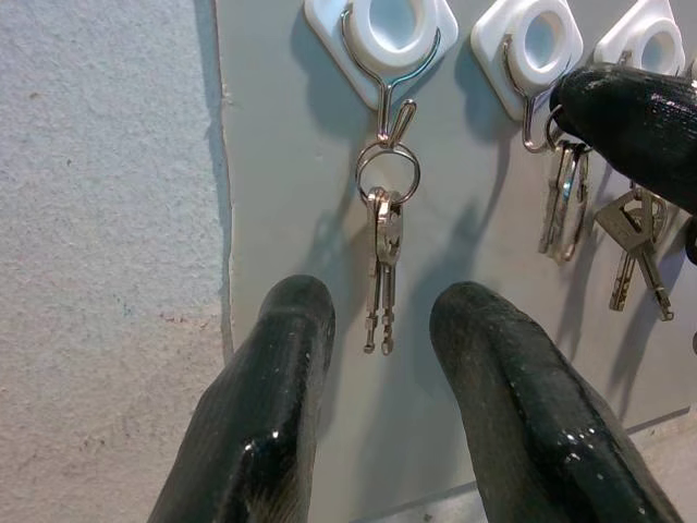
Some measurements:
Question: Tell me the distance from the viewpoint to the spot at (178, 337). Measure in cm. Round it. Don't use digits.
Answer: Fifteen centimetres

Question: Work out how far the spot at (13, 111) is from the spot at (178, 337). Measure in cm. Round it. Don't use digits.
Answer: Eight centimetres

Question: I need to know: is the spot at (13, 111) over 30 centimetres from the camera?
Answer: No

